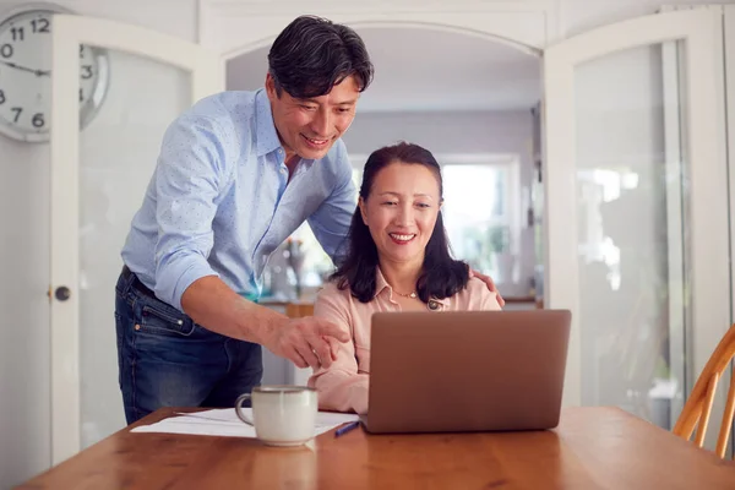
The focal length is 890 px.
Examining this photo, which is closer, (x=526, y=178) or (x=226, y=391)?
(x=226, y=391)

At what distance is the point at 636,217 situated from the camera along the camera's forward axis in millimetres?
3910

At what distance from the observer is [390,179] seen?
212 centimetres

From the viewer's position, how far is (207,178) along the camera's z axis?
1758mm

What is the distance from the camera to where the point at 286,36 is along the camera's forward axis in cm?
177

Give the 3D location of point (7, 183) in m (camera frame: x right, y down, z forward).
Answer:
(-1.56, -0.27, 3.87)

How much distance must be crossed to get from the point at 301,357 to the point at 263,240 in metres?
0.78

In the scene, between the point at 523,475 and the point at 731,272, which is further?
the point at 731,272

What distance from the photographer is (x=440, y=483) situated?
1.01 meters

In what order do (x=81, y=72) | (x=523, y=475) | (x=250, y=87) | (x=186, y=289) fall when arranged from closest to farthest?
(x=523, y=475) < (x=186, y=289) < (x=81, y=72) < (x=250, y=87)

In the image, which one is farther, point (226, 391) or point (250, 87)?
point (250, 87)

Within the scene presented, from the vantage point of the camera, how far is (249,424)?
1.30 metres

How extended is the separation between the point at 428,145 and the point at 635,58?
450cm

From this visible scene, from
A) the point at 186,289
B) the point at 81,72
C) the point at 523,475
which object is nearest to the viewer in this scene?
the point at 523,475

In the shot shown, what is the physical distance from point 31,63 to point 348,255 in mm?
2361

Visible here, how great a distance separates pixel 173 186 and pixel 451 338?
28.8 inches

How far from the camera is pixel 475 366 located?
126 centimetres

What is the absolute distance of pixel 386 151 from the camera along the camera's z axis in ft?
7.11

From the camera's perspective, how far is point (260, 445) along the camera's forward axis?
122 cm

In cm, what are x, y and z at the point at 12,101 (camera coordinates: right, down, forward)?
(-153, -62, 385)

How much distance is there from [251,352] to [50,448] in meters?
2.02

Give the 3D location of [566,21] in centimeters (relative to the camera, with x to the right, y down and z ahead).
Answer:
(88, -99, 395)

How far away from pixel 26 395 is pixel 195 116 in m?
2.54
